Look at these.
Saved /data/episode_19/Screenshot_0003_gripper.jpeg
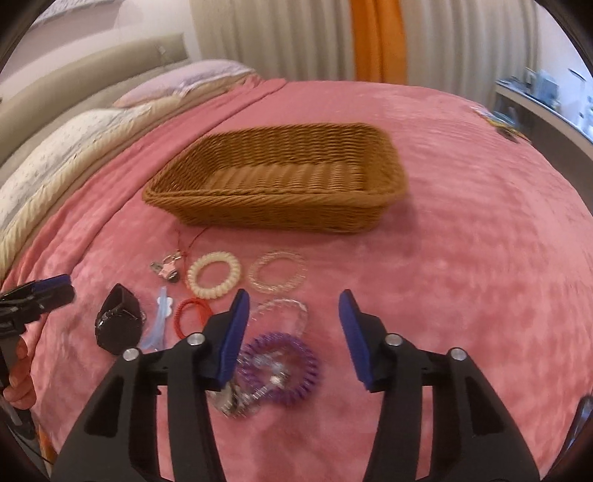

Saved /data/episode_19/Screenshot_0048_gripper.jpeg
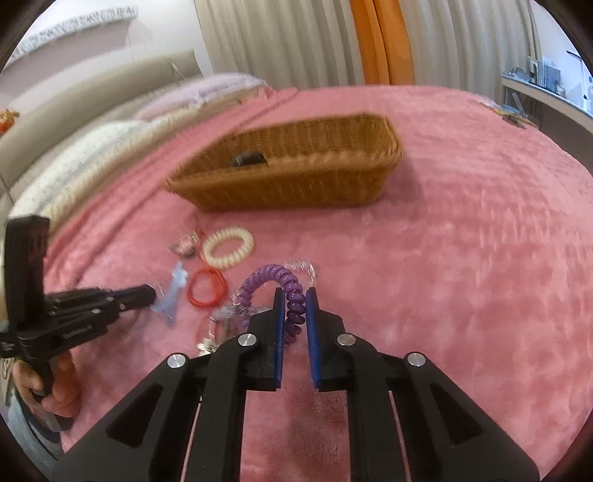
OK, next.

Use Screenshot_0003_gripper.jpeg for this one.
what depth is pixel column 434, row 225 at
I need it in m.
0.215m, roughly.
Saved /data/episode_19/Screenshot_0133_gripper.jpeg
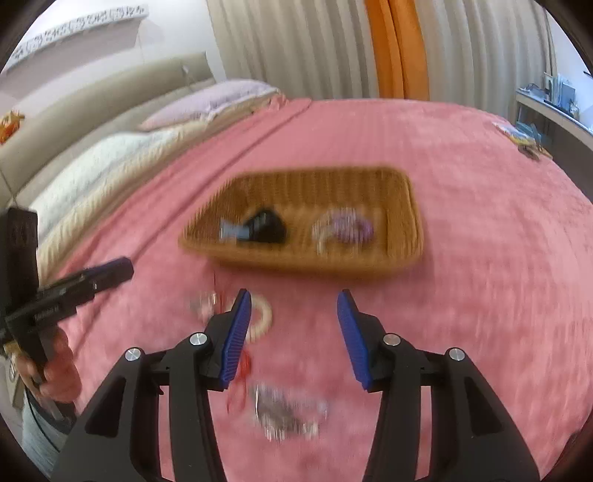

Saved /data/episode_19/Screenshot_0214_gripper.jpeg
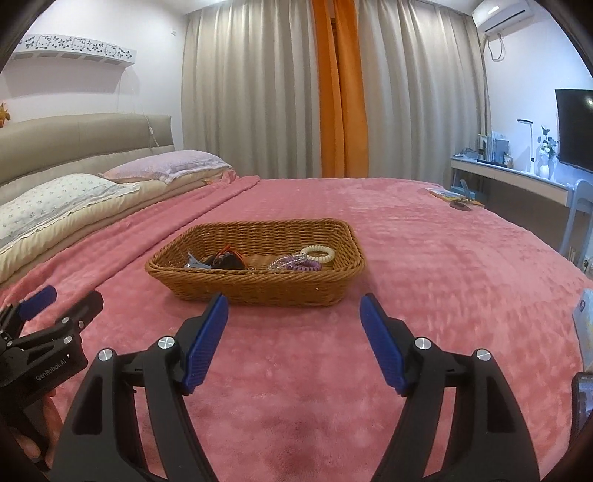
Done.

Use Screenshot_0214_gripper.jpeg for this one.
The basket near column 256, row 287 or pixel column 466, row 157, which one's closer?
It looks like the basket near column 256, row 287 is nearer.
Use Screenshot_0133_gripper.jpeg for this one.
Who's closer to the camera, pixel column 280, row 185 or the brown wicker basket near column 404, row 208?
Closer: the brown wicker basket near column 404, row 208
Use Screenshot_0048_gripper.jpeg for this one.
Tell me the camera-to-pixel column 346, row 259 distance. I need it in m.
About 0.180m.
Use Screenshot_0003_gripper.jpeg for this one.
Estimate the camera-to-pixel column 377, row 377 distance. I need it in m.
Depth: 0.061m.
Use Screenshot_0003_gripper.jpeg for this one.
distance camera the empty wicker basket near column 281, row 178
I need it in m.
The empty wicker basket near column 281, row 178 sits about 0.298m away.
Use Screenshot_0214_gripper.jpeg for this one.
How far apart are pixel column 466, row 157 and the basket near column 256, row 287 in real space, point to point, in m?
Just about 2.058m.
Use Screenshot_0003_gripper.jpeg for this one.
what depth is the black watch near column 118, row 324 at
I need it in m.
Its depth is about 0.150m.
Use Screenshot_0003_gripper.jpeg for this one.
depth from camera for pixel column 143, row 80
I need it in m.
Looks like 0.889m.
